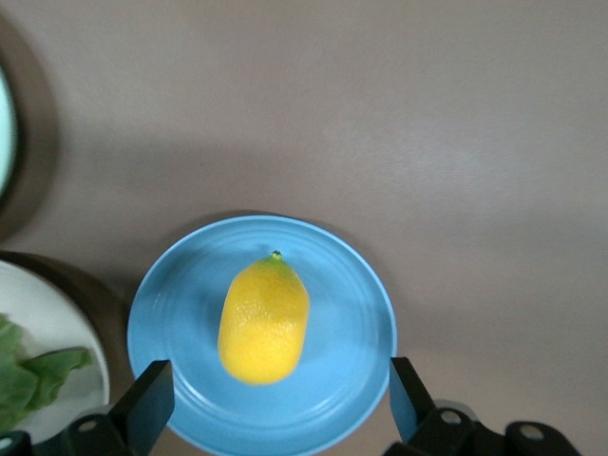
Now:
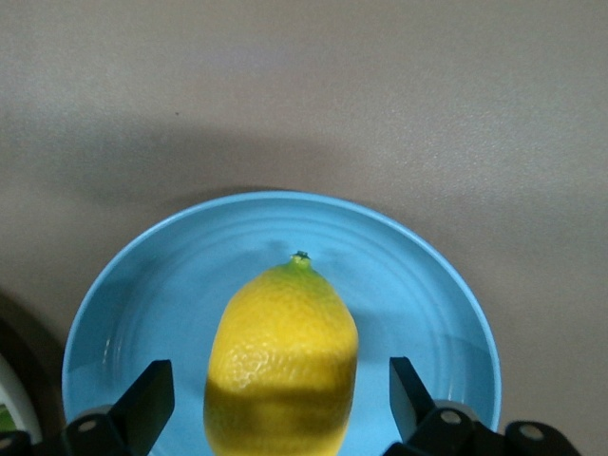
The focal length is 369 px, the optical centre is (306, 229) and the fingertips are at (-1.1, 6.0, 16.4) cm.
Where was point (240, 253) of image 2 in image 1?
[240, 251]
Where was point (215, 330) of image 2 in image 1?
[226, 293]
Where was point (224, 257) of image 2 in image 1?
[230, 253]
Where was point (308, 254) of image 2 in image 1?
[280, 252]
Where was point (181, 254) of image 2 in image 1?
[203, 250]
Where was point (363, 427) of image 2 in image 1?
[313, 363]
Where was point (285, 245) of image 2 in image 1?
[267, 246]
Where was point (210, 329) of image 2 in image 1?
[222, 292]
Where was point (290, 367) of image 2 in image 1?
[268, 313]
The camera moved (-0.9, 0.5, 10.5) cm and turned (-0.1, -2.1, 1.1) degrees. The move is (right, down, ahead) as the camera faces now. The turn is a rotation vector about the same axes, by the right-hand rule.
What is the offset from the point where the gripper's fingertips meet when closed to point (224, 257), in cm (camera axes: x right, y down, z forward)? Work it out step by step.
Same point in image 1: (230, 253)
Lens distortion: small
With the camera's turn undone = (230, 253) rotated by (0.1, 2.1, -1.1) degrees = (244, 254)
Disparity in x = 244 − 224 = 20 px
Pixels from centre = 244 − 306 = -62 px
Depth = (focal length × move right − pixels from centre × move ahead) ÷ disparity = (369 × (-0.9) − (-62) × 10.5) ÷ 20 = (-332.1 − (-651)) ÷ 20 = 318.9 ÷ 20 = 15.9 cm
Right of the camera = (x − centre x) × depth ÷ focal length = (224 − 306) × 15.9 ÷ 369 = -3.5 cm
Down from the camera = (y − centre y) × depth ÷ focal length = (257 − 229) × 15.9 ÷ 369 = 1.2 cm
From the fingertips = (right, down, depth) − fingertips = (-3.5, 1.2, 15.9) − (-1.1, 6.0, 16.4) = (-2.4, -4.8, -0.5) cm
Between the fingers? no
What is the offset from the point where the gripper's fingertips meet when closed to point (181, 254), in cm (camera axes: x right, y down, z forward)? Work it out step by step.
Same point in image 1: (203, 250)
Lens distortion: small
With the camera's turn undone = (203, 250) rotated by (0.1, 2.1, -1.1) degrees = (218, 251)
Disparity in x = 218 − 181 = 37 px
Pixels from centre = 218 − 306 = -88 px
Depth = (focal length × move right − pixels from centre × move ahead) ÷ disparity = (369 × (-0.9) − (-88) × 10.5) ÷ 37 = (-332.1 − (-924)) ÷ 37 = 591.9 ÷ 37 = 16.0 cm
Right of the camera = (x − centre x) × depth ÷ focal length = (181 − 306) × 16.0 ÷ 369 = -5.4 cm
Down from the camera = (y − centre y) × depth ÷ focal length = (254 − 229) × 16.0 ÷ 369 = 1.1 cm
From the fingertips = (right, down, depth) − fingertips = (-5.4, 1.1, 16.0) − (-1.1, 6.0, 16.4) = (-4.3, -4.9, -0.4) cm
Between the fingers? no
